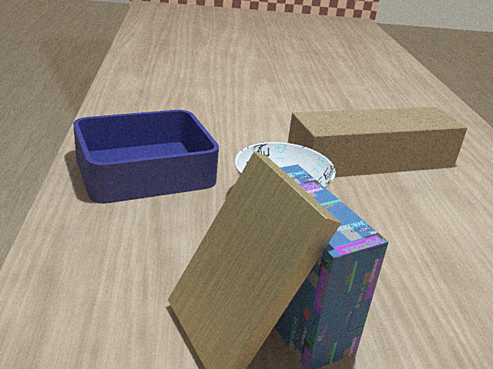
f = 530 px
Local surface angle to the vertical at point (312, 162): 27 degrees
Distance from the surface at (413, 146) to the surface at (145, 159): 34 centimetres
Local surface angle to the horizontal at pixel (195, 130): 90 degrees
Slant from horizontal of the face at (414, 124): 0 degrees
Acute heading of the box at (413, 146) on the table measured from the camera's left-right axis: 18 degrees
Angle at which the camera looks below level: 31 degrees
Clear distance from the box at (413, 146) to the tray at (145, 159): 11 centimetres
